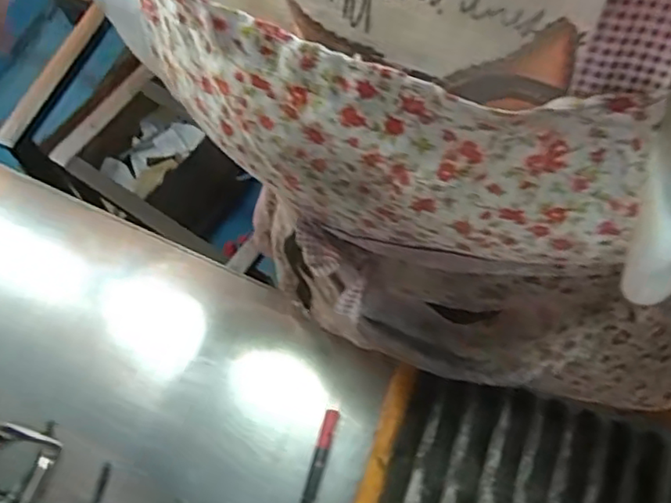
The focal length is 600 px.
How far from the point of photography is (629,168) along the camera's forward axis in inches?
7.33

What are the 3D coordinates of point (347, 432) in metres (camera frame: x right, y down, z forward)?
(0.014, 0.199, 0.659)

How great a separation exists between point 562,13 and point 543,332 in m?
0.272

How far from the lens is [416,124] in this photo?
197mm

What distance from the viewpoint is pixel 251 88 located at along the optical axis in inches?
8.53

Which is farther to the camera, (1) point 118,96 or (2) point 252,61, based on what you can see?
(1) point 118,96

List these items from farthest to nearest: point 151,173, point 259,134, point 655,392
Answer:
1. point 151,173
2. point 655,392
3. point 259,134

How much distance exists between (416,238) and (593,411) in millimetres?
451

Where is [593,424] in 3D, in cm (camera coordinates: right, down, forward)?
(26.2, 17.5, 59.3)

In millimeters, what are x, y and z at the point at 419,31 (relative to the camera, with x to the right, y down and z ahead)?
(27, -70, 192)

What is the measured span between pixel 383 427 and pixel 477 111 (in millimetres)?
452

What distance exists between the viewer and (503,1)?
0.181m

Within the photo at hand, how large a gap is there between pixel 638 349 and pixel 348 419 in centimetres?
32.9

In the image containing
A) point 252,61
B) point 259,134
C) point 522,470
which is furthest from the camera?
point 522,470

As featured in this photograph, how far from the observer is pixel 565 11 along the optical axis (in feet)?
0.571

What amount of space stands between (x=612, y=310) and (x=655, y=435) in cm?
26.7

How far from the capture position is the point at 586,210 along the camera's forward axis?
0.667ft

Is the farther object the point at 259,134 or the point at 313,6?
the point at 259,134

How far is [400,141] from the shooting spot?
204mm

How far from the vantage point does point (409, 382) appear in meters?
0.595

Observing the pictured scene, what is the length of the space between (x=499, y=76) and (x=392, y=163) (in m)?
0.045

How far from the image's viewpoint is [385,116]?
0.652 feet

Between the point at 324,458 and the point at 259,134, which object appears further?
the point at 324,458
